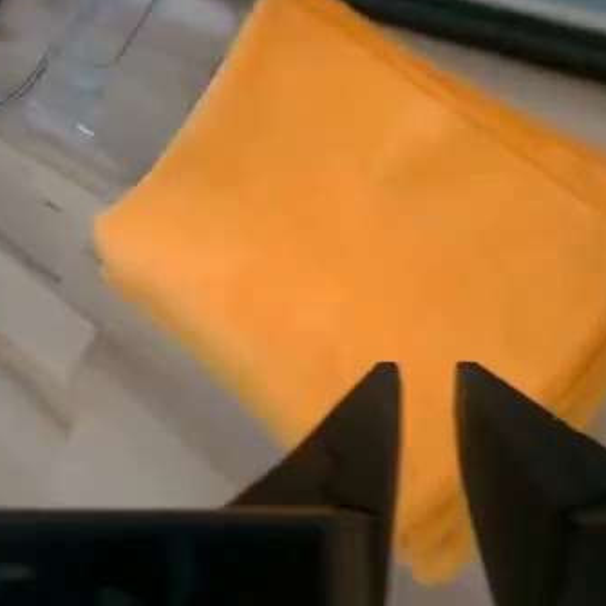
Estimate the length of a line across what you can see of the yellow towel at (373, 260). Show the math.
Physical size: about 21.2 cm
Edge pixels: (185, 126), (592, 416)
Apparent size = sqrt((592 - 185)^2 + (416 - 126)^2) = 500 px
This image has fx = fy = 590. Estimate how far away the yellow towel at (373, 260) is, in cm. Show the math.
Distance from the camera = focal length * physical size / apparent size = 590 * 21.2 / 500 = 25.0 cm
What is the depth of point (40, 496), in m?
0.35
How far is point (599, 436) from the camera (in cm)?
25.9
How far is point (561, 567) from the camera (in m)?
0.06
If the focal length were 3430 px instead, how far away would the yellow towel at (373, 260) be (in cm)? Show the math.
Distance from the camera = focal length * physical size / apparent size = 3430 * 21.2 / 500 = 145.4 cm
